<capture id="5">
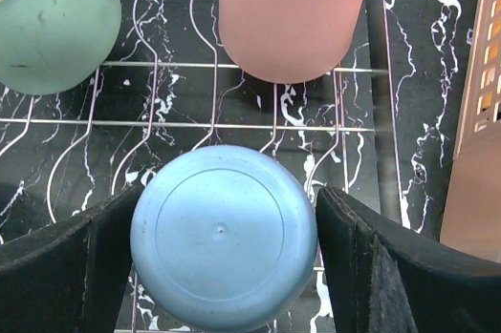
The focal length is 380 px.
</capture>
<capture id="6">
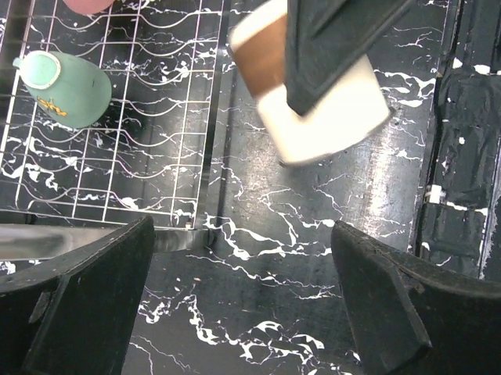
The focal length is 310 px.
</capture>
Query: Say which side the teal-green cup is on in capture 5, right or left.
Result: left
